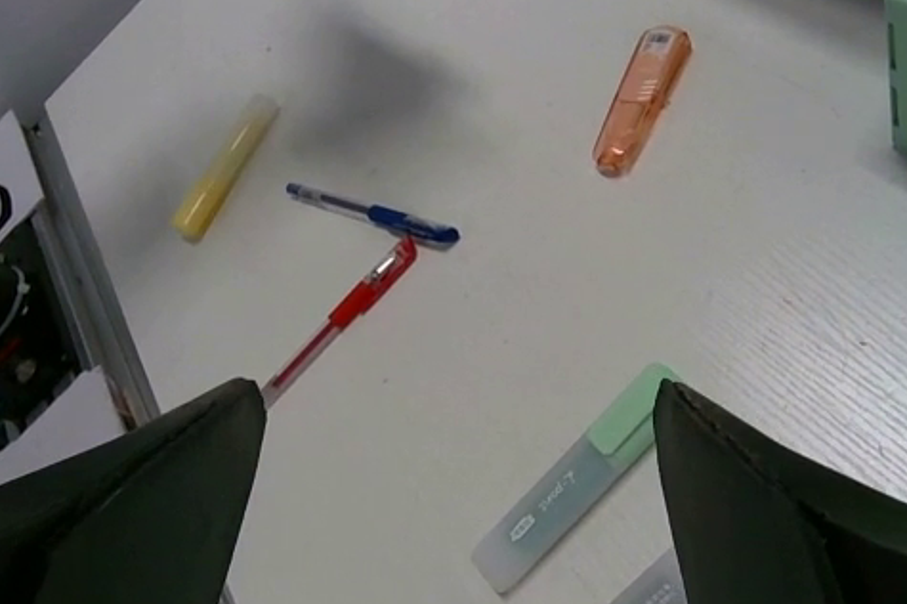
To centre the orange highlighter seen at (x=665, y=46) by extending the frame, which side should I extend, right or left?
right
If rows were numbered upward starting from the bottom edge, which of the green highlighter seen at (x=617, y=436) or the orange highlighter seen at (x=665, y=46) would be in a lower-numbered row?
the green highlighter
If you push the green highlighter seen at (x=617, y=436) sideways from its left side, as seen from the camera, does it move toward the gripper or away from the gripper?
away from the gripper
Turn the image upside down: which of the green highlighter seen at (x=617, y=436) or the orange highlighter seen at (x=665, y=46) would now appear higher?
the green highlighter
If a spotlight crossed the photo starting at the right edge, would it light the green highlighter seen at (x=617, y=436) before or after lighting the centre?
before
